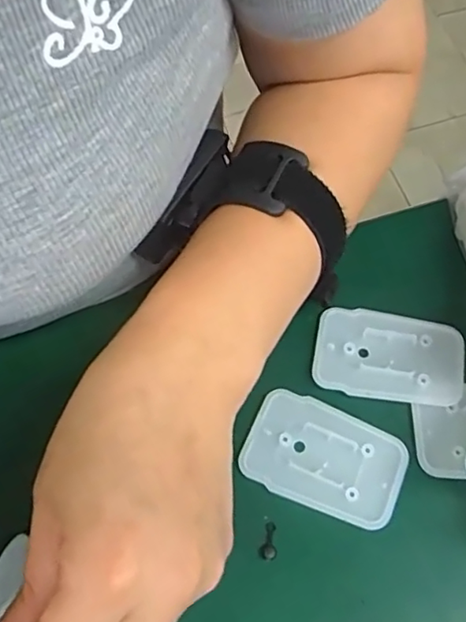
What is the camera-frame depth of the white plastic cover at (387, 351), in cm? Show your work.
Edges: (314, 347), (464, 365)
True size across the line of sight ≈ 7.2 cm
Apparent size = √((464 - 314)² + (365 - 347)²) = 151 px
Focal length ≈ 590 px
Distance = focal length · true size / apparent size = 590 · 7.2 / 151 = 28.1 cm
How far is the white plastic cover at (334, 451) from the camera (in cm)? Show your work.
Edges: (250, 429), (401, 488)
True size across the line of sight ≈ 7.2 cm
Apparent size = √((401 - 250)² + (488 - 429)²) = 162 px
Distance = focal length · true size / apparent size = 590 · 7.2 / 162 = 26.2 cm
